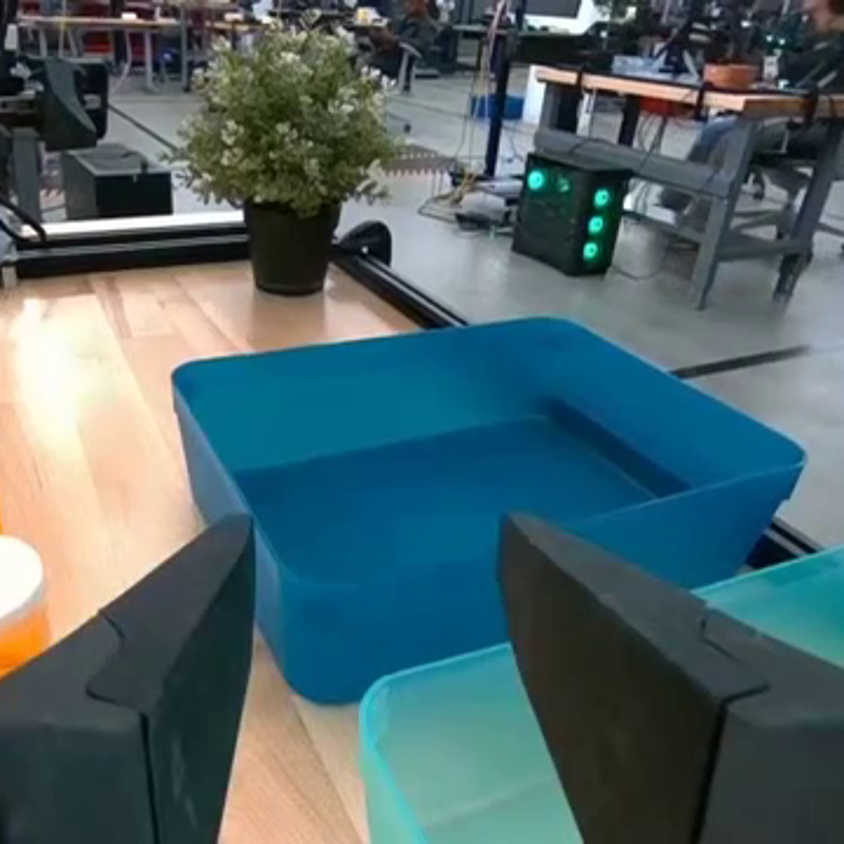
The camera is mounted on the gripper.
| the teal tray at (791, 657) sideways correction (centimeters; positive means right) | +3 |
